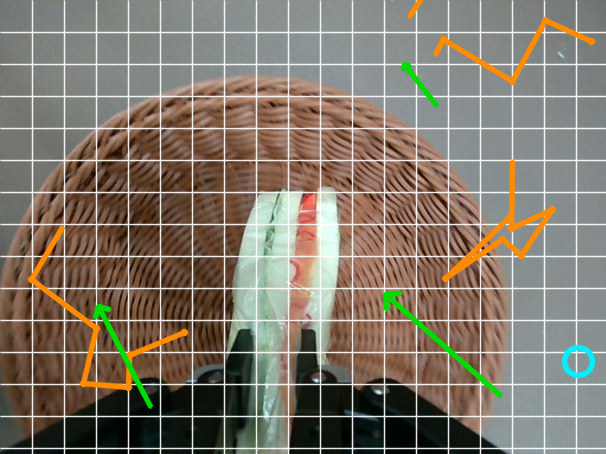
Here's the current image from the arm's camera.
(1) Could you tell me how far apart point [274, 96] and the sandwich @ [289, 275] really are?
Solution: 99 millimetres
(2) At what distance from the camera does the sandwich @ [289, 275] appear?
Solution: 165 millimetres
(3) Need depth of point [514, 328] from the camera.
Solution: 274 millimetres
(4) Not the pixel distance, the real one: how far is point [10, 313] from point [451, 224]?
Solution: 255 millimetres
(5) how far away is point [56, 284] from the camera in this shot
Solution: 218 millimetres
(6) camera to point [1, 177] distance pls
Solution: 247 millimetres
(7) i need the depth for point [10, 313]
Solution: 204 millimetres
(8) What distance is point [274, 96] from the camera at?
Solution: 198 millimetres
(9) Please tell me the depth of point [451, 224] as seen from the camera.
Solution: 216 millimetres
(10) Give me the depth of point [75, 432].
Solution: 92 millimetres
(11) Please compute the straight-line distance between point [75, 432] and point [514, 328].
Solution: 282 millimetres
